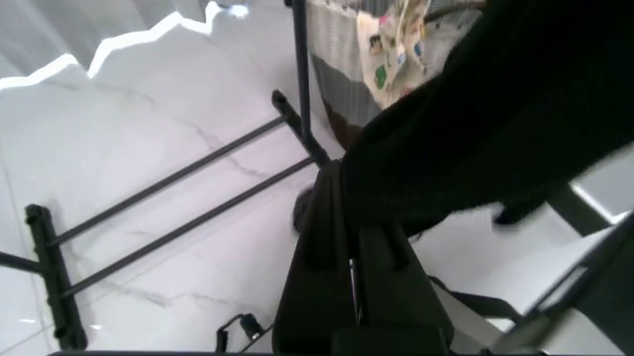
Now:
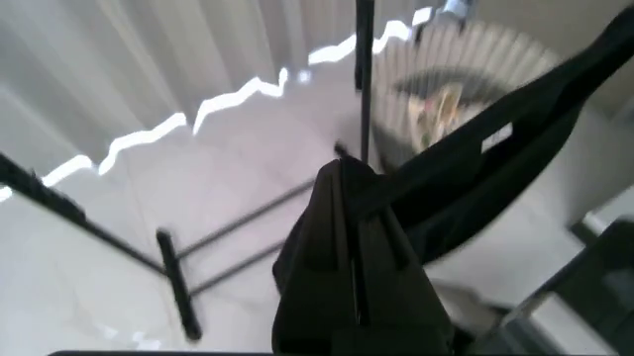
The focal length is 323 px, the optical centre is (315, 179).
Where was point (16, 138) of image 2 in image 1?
out of view
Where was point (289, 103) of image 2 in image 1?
[219, 42]
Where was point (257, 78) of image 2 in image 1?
[177, 13]
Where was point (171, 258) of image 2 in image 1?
[48, 243]
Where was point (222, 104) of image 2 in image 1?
[130, 41]
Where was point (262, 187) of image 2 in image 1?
[178, 147]
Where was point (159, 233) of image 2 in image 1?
[31, 212]
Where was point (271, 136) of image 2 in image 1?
[194, 84]
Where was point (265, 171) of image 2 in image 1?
[184, 127]
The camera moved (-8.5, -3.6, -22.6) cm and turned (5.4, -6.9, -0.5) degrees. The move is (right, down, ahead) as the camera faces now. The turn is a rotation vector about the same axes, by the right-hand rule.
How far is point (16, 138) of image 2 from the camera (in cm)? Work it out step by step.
In image 1: out of view, so can't triangulate
Depth ~ 115.1 cm
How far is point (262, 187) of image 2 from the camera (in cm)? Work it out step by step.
In image 1: (178, 147)
Lens distortion: small
Corrected for the turn = (178, 147) rotated by (-5.4, 6.9, 0.5) degrees = (223, 177)
Parallax in x = 223 - 262 = -39 px
Pixels from centre = 223 - 315 = -92 px
Depth = (focal length * move right - pixels from centre * move ahead) / parallax = (323 * (-8.5) - (-92) * (-22.6)) / (-39) = (-2745.5 - 2079.2) / (-39) = -4824.7 / (-39) = 123.7 cm
